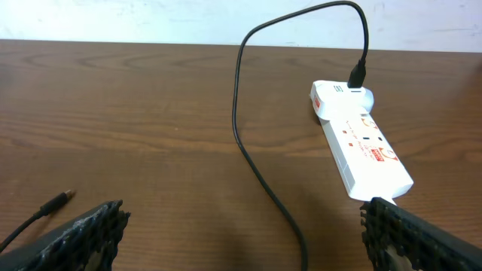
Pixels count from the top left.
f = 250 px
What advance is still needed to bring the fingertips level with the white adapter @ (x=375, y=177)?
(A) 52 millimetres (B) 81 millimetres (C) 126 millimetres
(C)
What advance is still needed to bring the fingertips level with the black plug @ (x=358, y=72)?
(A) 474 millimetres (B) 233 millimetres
(B)
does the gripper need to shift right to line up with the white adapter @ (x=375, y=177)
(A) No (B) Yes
(B)
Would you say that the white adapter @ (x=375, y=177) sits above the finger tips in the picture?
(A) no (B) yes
(B)
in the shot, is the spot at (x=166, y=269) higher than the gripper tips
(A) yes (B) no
(B)
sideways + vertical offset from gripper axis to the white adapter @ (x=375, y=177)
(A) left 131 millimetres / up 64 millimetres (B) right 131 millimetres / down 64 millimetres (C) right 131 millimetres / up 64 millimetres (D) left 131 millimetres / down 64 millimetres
(B)
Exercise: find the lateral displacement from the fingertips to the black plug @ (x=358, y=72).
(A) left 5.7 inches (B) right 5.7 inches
(B)
